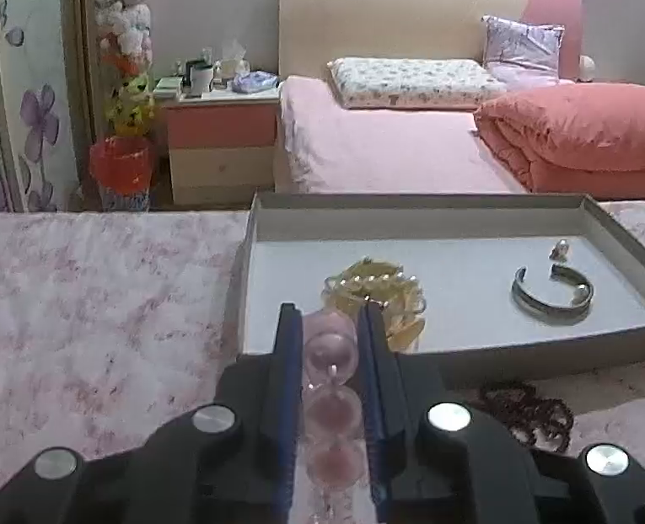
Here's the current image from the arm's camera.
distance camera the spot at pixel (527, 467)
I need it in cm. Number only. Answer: 6.9
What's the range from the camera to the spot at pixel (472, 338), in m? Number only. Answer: 0.344
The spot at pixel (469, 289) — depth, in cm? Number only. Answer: 39.3
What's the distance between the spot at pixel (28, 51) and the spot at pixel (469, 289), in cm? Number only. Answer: 171.4
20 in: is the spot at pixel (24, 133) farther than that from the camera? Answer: yes
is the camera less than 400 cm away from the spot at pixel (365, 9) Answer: yes
